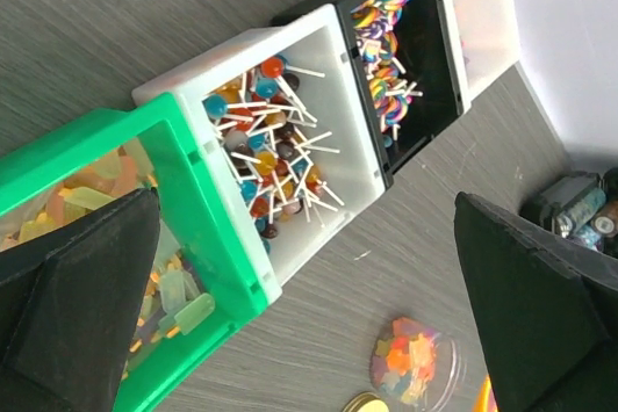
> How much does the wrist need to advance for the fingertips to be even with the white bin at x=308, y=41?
About 16.7 cm.
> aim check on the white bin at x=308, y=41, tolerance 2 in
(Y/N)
N.
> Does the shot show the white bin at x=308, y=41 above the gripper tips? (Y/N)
Y.
